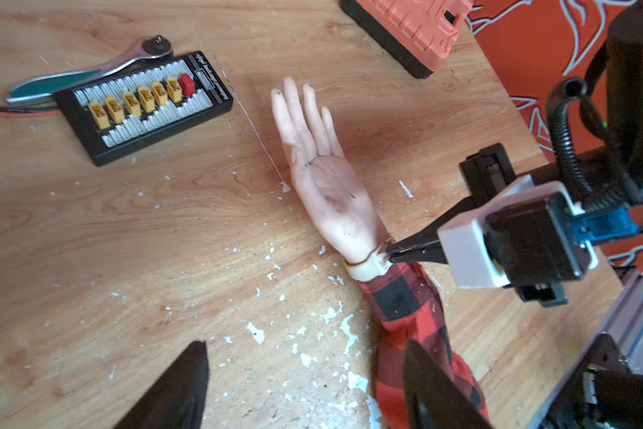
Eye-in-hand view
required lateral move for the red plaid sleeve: Right
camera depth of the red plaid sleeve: 26 cm
